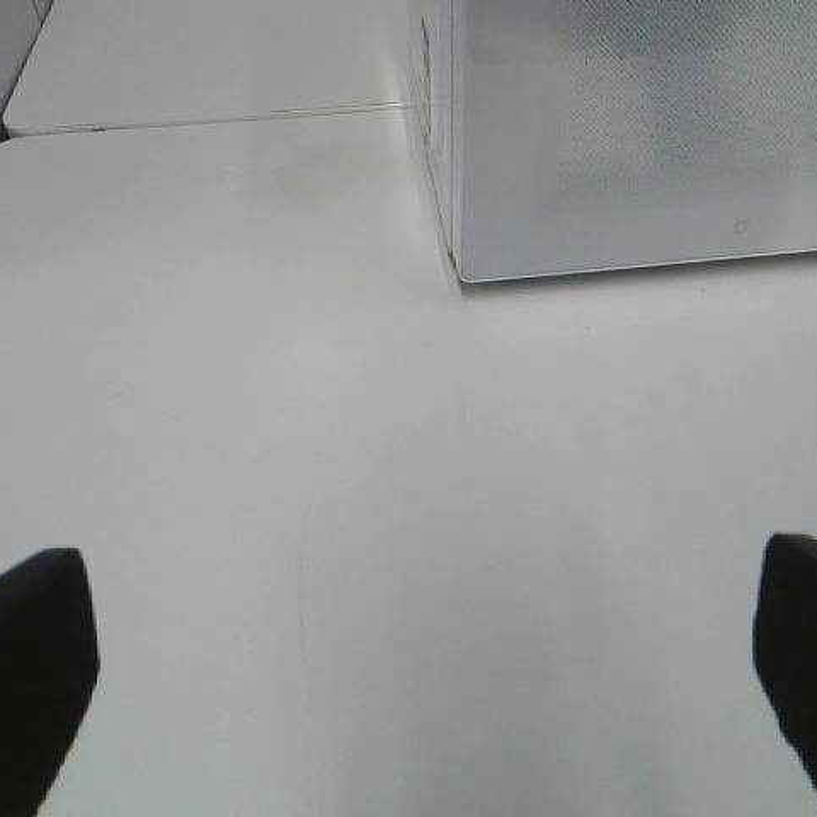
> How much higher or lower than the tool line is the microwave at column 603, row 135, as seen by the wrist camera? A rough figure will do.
up 0.03 m
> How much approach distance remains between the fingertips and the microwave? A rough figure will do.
0.37 m
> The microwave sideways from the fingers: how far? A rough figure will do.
right 0.11 m
